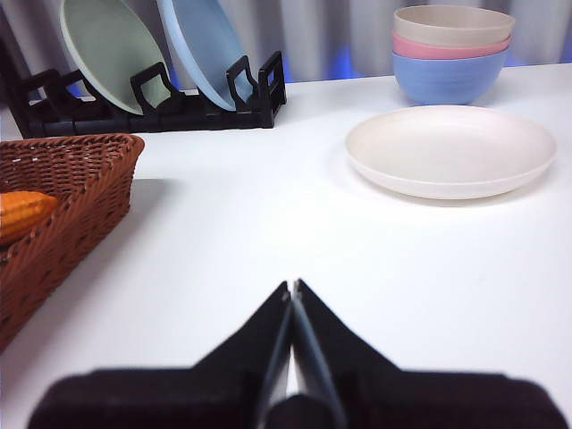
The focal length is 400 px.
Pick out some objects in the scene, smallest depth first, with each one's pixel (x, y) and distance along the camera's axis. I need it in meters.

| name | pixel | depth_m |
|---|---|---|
| orange corn cob | [20, 211] | 0.337 |
| brown wicker basket | [91, 177] | 0.420 |
| white plate | [443, 152] | 0.451 |
| pink bowl | [403, 46] | 0.527 |
| blue bowl | [427, 81] | 0.529 |
| beige bowl | [436, 25] | 0.598 |
| white plate | [206, 44] | 0.607 |
| white plate | [109, 44] | 0.623 |
| black dish rack | [48, 103] | 0.675 |

